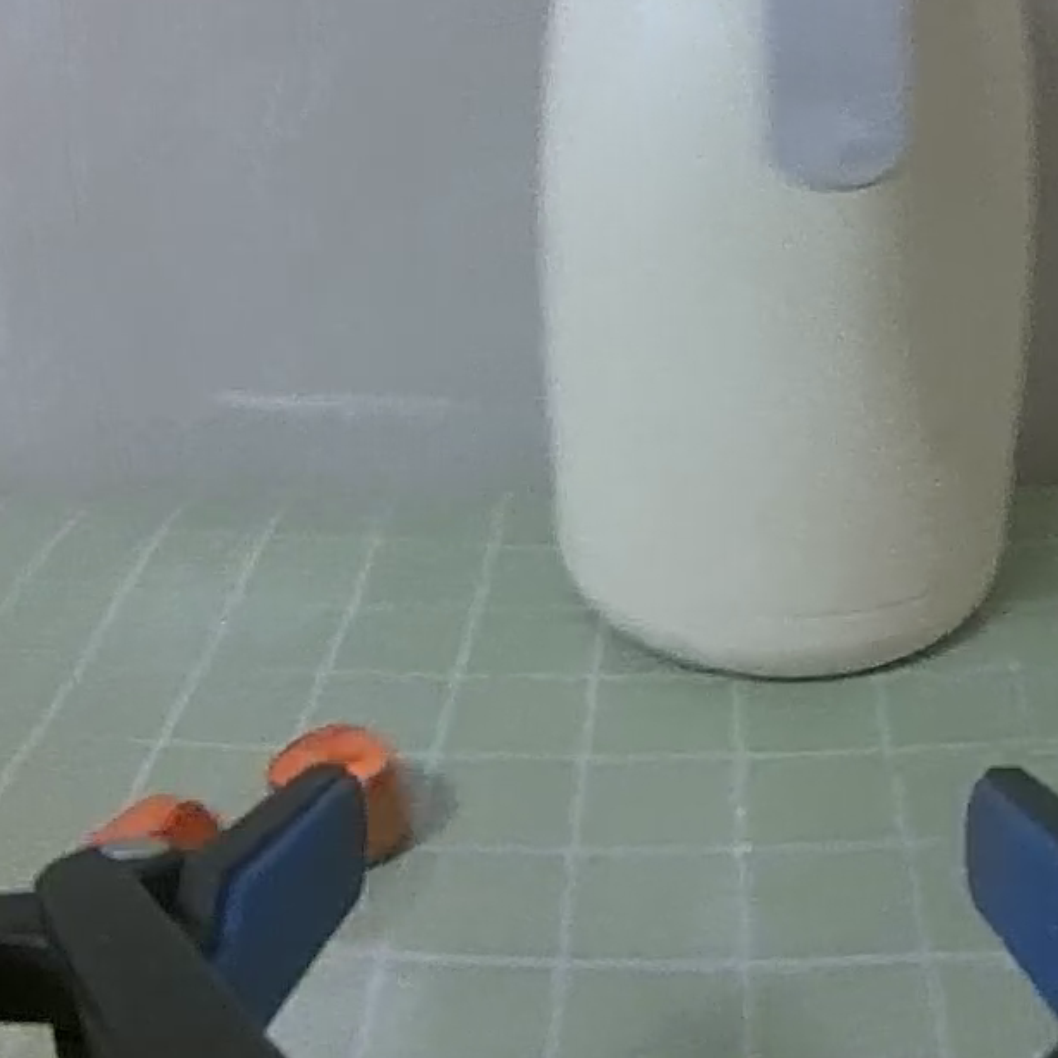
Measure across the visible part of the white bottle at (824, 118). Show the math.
Real size: about 11.7 cm
Edge pixels: (545, 118), (1029, 118)
Apparent size = 1029 - 545 = 484 px
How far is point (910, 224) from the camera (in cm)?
27.8
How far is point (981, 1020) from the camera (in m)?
0.227
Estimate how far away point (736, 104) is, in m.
0.268
